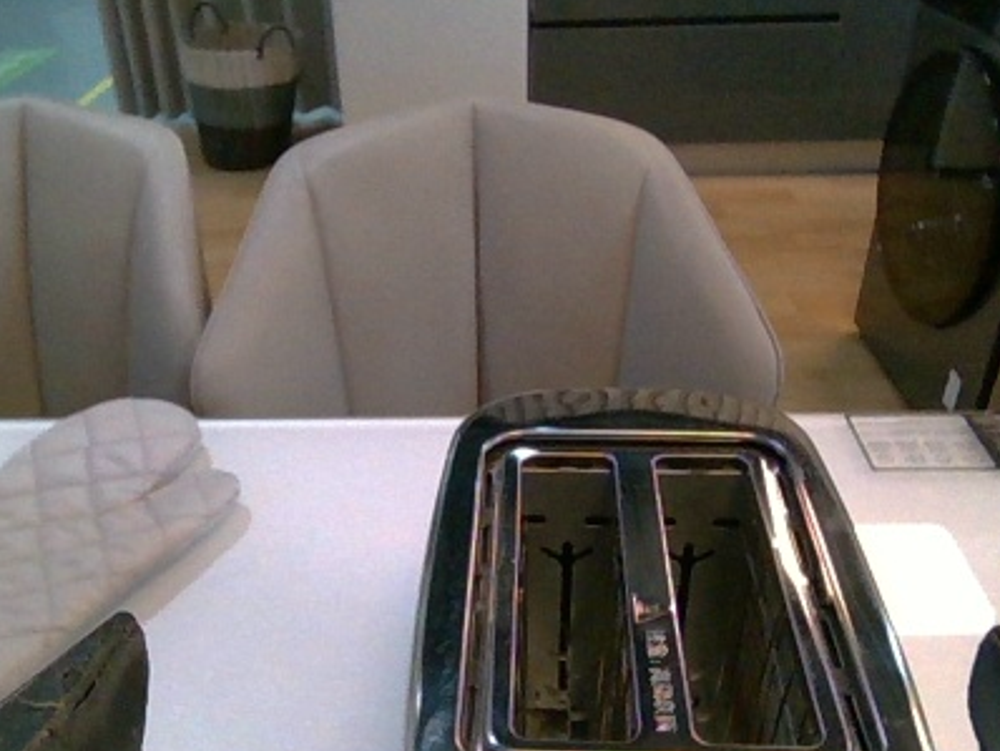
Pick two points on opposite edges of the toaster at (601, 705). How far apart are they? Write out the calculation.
Physical size ≈ 14.9 cm
Endpoints: (408, 705), (920, 705)
Size in the image = 920 - 408 = 512 px
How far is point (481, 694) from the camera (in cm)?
29.3
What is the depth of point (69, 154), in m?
0.927
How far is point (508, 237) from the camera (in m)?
0.883
